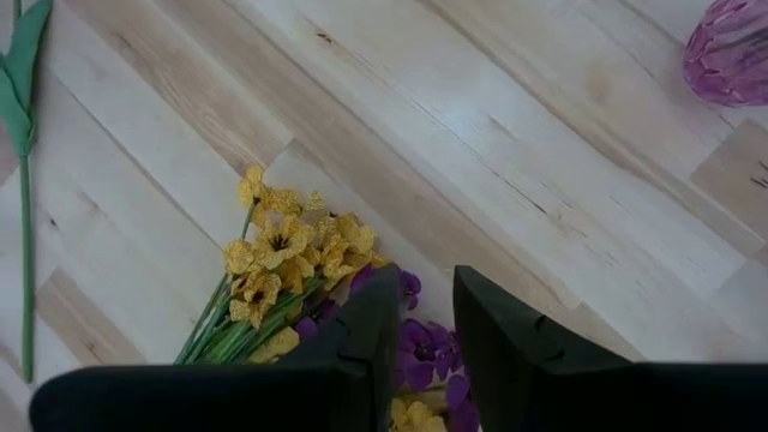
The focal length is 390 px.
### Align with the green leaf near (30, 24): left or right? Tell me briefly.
Left!

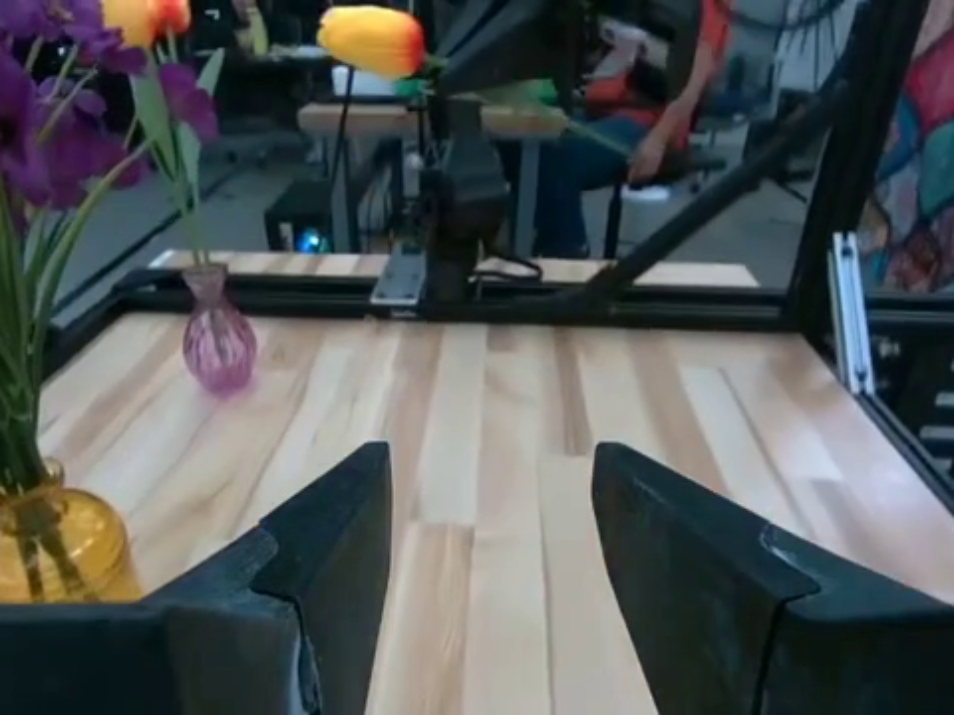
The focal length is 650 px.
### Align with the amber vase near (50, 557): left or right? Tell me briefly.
Left!

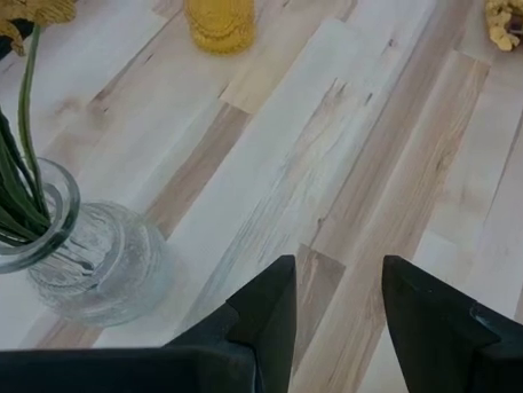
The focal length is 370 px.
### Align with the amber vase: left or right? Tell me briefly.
Left!

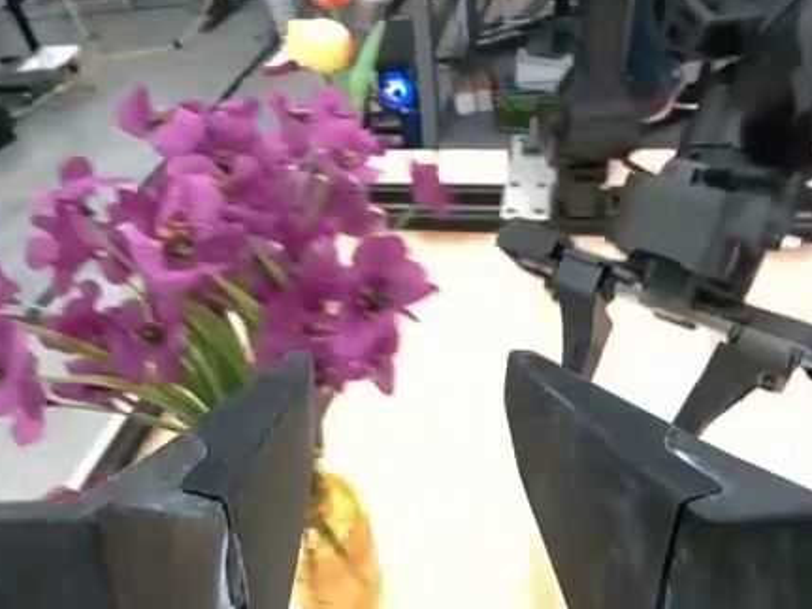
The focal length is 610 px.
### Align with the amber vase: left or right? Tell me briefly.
Left!

